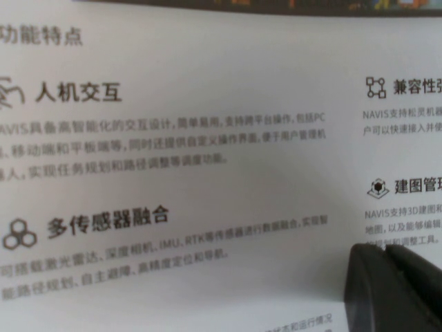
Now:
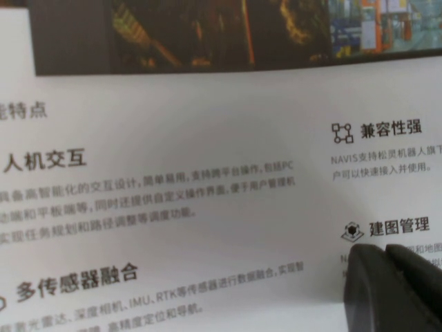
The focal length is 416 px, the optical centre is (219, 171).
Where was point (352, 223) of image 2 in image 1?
[379, 179]
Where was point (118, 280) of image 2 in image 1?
[149, 221]
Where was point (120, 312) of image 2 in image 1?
[150, 253]
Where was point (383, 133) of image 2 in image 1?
[414, 91]
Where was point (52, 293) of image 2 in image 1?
[84, 231]
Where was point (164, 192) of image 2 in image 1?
[198, 136]
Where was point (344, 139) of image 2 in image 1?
[377, 94]
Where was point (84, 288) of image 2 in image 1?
[116, 227]
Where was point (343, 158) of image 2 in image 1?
[375, 113]
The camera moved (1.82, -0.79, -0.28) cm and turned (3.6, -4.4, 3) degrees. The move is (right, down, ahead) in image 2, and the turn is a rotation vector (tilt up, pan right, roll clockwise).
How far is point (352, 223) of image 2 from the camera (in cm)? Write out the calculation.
Match in image 1: (379, 179)
Lens distortion: small
Corrected for the turn = (379, 179) rotated by (-3.6, 4.4, -3) degrees = (418, 196)
Shift in x = 418 - 352 = 66 px
Pixels from centre = 418 - 219 = 199 px
Depth = (focal length × move right - pixels from centre × move ahead) / shift = (416 × 1.82 - 199 × (-0.28)) / 66 = (757.12 - (-55.72)) / 66 = 812.84 / 66 = 12.3 cm
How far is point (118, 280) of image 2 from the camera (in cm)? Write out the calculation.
Match in image 1: (149, 221)
Lens distortion: small
Corrected for the turn = (149, 221) rotated by (-3.6, 4.4, -3) degrees = (184, 250)
Shift in x = 184 - 118 = 66 px
Pixels from centre = 184 - 219 = -35 px
Depth = (focal length × move right - pixels from centre × move ahead) / shift = (416 × 1.82 - (-35) × (-0.28)) / 66 = (757.12 - 9.8) / 66 = 747.32 / 66 = 11.3 cm
